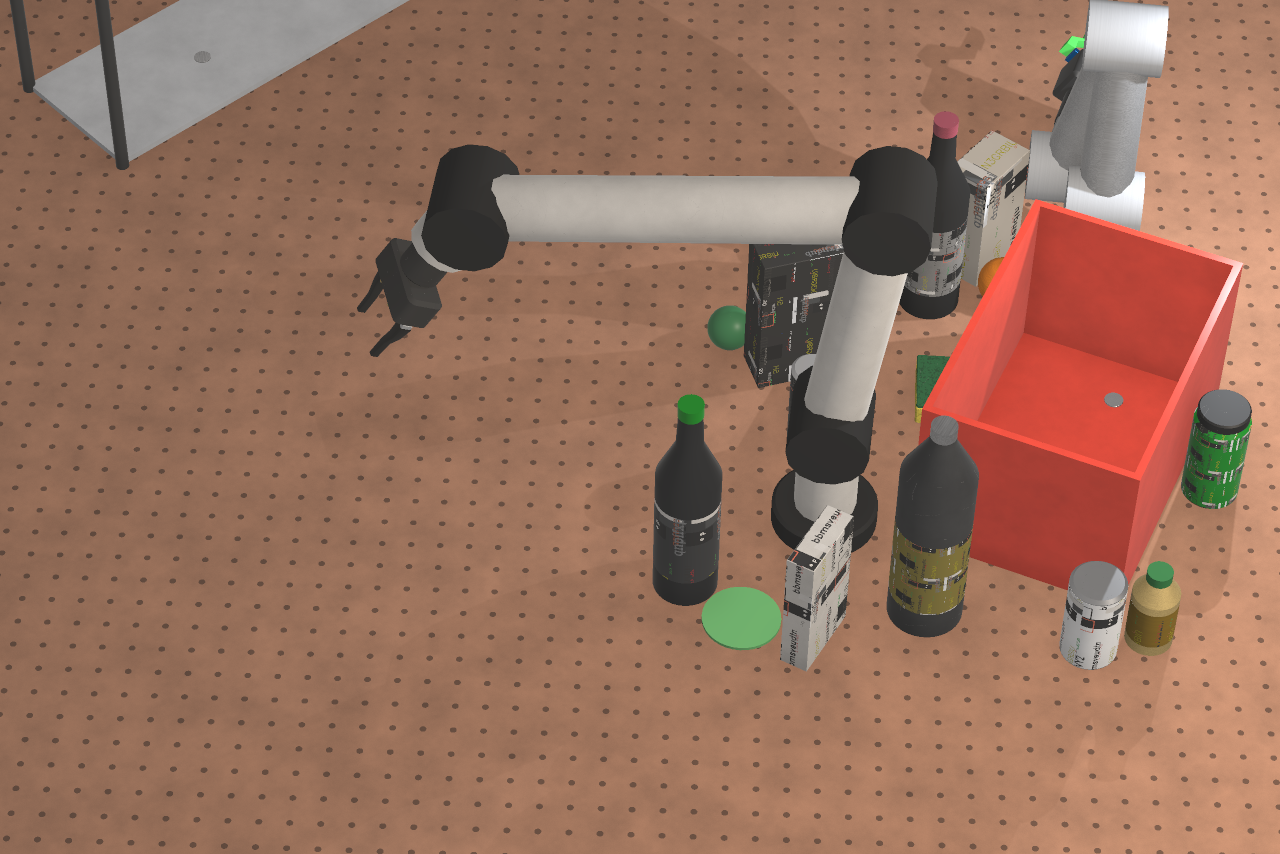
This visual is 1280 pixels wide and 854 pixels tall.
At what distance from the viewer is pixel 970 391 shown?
13.853ft

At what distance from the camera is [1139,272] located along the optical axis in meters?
4.271

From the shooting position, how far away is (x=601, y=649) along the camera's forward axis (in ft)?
13.370

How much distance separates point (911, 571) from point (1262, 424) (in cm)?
57.1

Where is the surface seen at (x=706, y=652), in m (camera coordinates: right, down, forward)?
(0.076, 0.258, 4.074)

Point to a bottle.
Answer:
[687, 512]

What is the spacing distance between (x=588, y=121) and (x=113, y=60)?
632 millimetres

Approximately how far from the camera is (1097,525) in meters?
4.046

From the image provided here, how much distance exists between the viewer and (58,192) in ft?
15.016

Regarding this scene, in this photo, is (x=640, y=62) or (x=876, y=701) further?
(x=640, y=62)

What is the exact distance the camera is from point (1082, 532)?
160.04 inches

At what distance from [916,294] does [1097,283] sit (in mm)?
235

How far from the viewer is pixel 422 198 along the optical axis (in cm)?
457.8

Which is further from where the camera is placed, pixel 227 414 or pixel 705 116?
pixel 705 116

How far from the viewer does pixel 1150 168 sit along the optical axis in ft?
15.206

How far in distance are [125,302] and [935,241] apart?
3.313ft

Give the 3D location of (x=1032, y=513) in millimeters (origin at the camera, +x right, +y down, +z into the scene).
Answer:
(450, 99, 4079)
